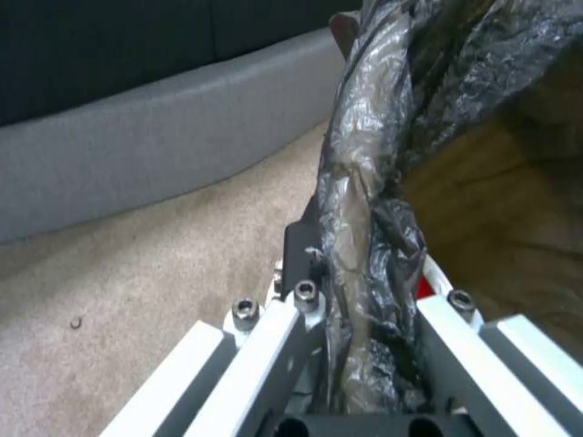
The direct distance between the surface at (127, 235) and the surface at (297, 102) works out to 15.4 inches.
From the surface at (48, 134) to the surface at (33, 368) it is 9.5 inches.
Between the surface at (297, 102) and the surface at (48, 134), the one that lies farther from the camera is the surface at (297, 102).
